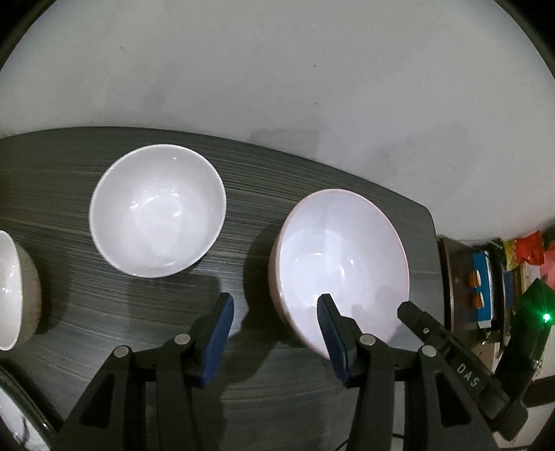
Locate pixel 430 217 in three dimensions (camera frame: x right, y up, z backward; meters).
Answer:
(0.342, 0.024, -0.399)

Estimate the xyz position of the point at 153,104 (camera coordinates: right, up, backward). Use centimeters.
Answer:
(-15.5, 15.6, -20.9)

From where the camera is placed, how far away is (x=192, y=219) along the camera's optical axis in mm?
191

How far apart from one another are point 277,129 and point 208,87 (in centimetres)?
11.3

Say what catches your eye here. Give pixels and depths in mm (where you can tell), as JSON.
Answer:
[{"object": "dark-rimmed plate", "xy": [15, 419]}, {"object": "dark wood-grain table", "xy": [103, 331], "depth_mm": 130}, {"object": "smaller white bowl", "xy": [157, 216], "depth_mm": 182}]

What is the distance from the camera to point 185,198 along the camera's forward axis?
19.5cm

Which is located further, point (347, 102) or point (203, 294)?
point (347, 102)

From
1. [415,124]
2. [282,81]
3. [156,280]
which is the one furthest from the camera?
[415,124]

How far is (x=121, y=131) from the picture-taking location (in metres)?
0.206

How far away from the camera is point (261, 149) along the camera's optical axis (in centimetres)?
27.2

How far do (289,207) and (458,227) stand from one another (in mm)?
742

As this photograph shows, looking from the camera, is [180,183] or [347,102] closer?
[180,183]

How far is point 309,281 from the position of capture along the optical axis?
0.206 meters

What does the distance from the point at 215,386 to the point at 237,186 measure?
20.9cm

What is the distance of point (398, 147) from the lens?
11.97 inches

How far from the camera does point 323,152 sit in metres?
0.323

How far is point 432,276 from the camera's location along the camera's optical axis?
13.09 inches

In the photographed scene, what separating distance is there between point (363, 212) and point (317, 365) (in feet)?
0.549
